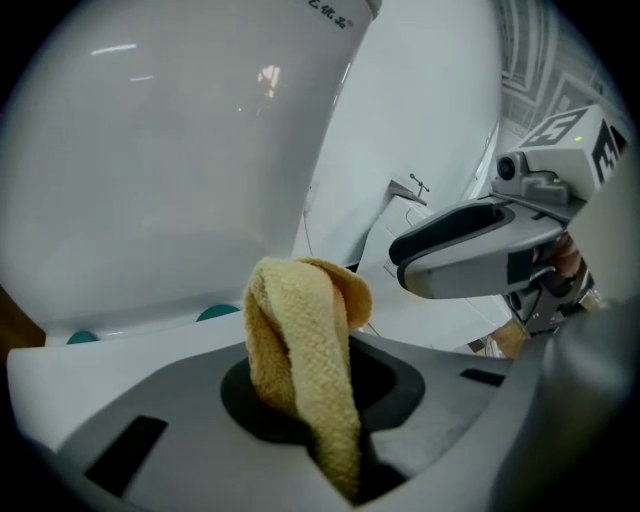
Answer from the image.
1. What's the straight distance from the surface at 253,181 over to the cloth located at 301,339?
Approx. 9.8 centimeters.
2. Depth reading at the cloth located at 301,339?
Approx. 5.6 centimeters.
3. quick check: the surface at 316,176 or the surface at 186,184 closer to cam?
The surface at 186,184.
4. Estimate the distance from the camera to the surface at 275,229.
Approx. 12.8 centimeters.
